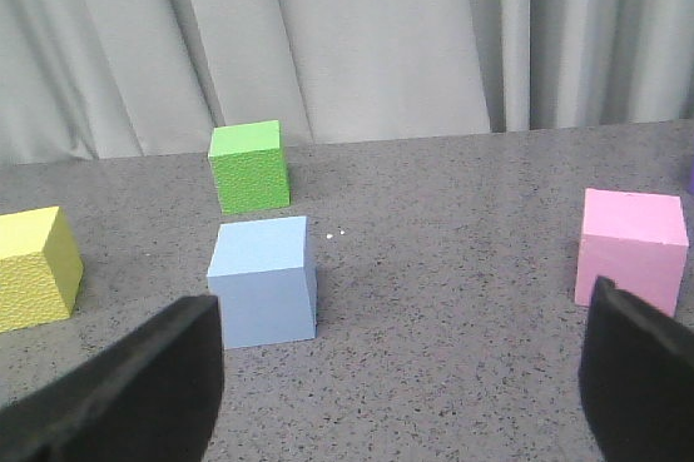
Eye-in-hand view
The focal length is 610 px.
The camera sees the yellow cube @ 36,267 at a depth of forty-two centimetres.
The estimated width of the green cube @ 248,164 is six centimetres.
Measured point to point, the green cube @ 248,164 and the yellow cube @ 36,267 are eighteen centimetres apart.
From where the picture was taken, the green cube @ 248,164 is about fifty-four centimetres away.
